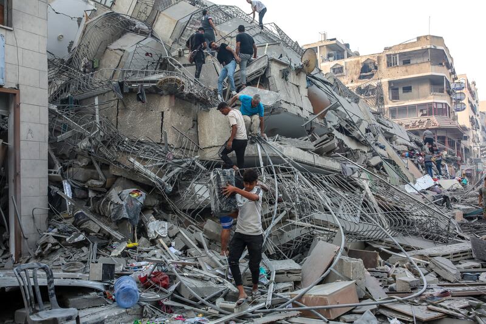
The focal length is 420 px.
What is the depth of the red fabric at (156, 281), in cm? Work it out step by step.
Endpoints: (138, 278), (169, 280)
True size ≈ 39.1 cm
Size in pixels = √((169 − 138)² + (280 − 278)²) = 31 px
Distance = focal length × true size / size in pixels = 420 × 39.1 / 31 = 529.7 cm
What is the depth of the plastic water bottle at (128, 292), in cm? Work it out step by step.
Endpoints: (126, 275), (126, 308)
True size ≈ 36.7 cm
Size in pixels = 308 − 275 = 33 px
Distance = focal length × true size / size in pixels = 420 × 36.7 / 33 = 467.1 cm
